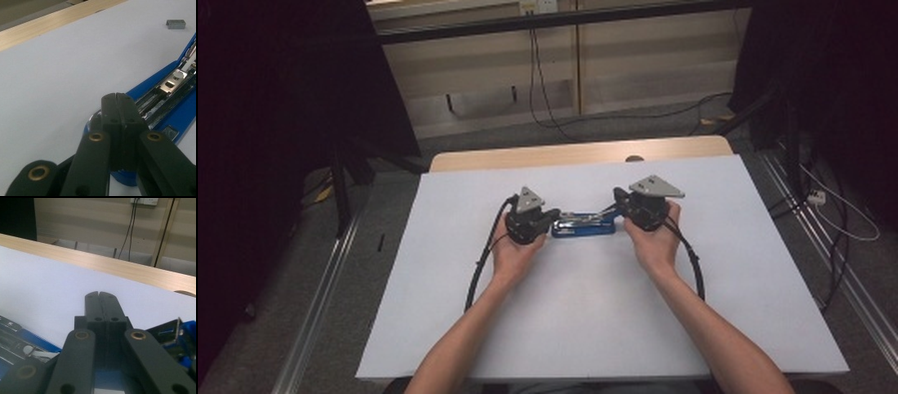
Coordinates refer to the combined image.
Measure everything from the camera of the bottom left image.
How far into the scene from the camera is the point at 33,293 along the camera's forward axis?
0.249 metres

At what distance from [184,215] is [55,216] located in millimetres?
929

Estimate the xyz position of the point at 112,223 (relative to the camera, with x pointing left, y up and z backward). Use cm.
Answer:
(-10.1, 52.6, -130.0)

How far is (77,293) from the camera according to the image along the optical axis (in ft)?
0.836

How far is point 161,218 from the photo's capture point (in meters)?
1.221

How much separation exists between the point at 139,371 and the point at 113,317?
0.028 m

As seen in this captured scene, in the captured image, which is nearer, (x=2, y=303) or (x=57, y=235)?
(x=2, y=303)

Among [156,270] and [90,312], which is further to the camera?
[156,270]

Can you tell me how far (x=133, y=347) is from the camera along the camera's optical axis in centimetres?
6.2

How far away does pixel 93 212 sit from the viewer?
1.298 metres

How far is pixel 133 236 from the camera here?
4.387ft

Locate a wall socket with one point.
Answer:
(144, 200)

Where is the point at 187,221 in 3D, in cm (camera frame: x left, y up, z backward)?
(-57.2, 48.2, -118.8)

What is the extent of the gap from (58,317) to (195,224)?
1.275 meters

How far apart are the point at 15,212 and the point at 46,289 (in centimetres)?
96.0

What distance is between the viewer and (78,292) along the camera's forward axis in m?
0.256

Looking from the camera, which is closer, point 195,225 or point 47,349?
point 47,349

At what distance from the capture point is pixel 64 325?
8.08 inches
